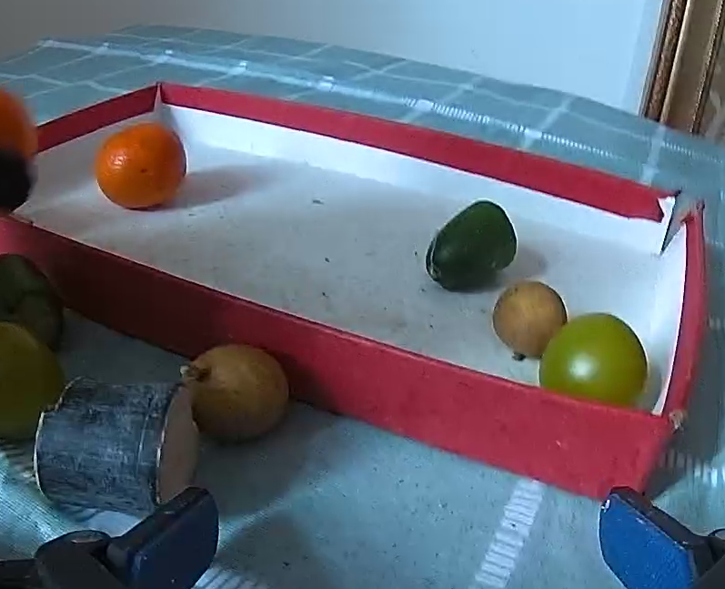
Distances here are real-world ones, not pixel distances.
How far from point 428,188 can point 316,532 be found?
0.224 metres

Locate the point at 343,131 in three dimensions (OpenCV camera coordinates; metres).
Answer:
(-0.011, -0.089, 0.364)

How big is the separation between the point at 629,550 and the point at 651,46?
2.553 feet

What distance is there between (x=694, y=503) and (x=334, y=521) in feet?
0.352

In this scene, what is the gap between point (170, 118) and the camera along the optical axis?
400 mm

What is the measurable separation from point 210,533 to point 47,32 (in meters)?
1.087

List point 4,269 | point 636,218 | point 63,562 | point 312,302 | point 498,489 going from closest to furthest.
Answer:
point 63,562 < point 498,489 < point 4,269 < point 312,302 < point 636,218

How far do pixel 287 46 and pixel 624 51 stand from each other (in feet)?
1.488

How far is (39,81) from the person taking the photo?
1.740 ft

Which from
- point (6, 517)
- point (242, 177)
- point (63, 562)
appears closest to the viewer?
point (63, 562)

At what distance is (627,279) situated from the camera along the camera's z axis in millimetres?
292

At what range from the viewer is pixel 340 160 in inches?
14.39

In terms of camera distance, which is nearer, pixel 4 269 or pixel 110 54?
pixel 4 269

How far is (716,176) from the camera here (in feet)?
1.531

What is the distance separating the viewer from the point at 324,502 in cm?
17.3

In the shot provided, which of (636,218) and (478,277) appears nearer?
(478,277)

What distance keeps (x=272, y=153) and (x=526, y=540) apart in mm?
275

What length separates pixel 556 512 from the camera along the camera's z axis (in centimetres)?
17.5

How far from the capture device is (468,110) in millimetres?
528

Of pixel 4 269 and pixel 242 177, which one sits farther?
pixel 242 177

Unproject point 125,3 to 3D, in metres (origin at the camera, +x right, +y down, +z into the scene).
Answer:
(-0.368, -0.447, 0.931)

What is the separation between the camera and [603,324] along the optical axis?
0.648 feet

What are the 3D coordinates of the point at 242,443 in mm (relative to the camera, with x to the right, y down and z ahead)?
(-35, 42, 189)
